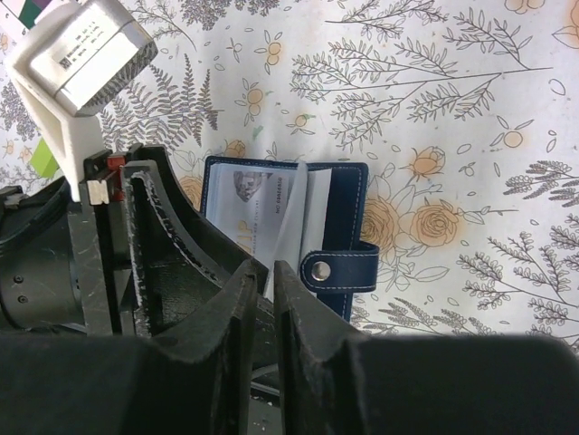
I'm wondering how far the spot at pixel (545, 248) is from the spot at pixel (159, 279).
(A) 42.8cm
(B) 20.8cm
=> (B) 20.8cm
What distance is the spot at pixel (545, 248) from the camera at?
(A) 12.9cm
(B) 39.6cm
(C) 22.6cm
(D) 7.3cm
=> (C) 22.6cm
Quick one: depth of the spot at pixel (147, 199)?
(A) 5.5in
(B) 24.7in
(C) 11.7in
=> (A) 5.5in
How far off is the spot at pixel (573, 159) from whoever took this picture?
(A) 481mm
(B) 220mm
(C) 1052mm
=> (B) 220mm
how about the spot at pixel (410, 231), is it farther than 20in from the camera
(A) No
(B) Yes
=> (A) No
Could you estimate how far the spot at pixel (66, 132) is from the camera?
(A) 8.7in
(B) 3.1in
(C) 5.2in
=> (C) 5.2in
